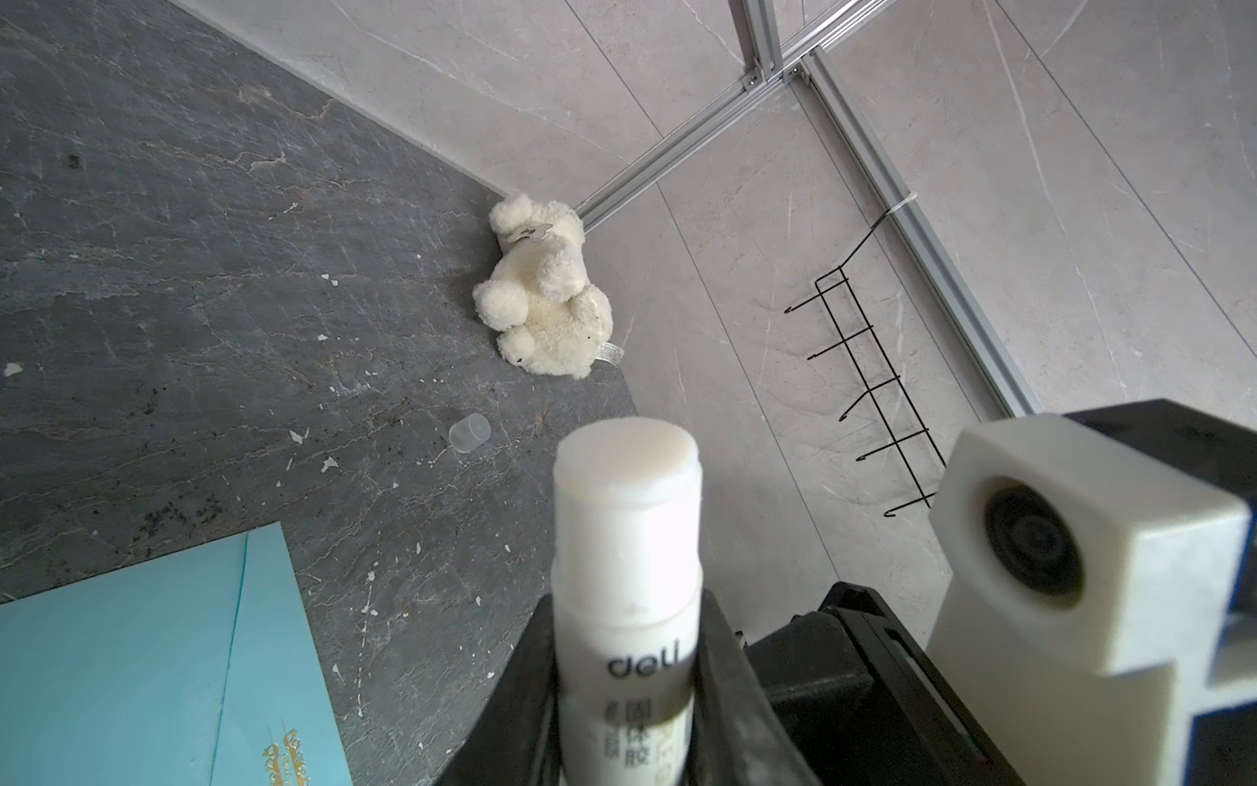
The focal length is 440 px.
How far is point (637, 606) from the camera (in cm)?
6.4
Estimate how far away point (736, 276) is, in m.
0.735
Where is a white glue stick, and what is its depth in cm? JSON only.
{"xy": [626, 577], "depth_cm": 6.3}
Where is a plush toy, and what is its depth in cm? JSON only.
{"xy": [539, 301], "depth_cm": 47.9}
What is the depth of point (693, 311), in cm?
76.5
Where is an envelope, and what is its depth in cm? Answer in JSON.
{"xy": [163, 675], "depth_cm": 19.0}
